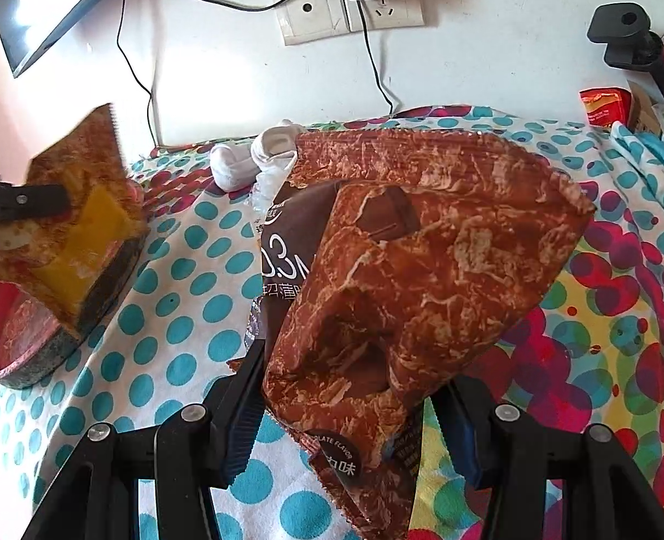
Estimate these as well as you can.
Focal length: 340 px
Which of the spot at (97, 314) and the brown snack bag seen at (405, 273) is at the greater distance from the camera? the spot at (97, 314)
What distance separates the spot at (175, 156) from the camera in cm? approximately 48.6 cm
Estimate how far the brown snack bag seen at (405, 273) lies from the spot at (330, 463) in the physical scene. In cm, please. approximately 5.5 cm
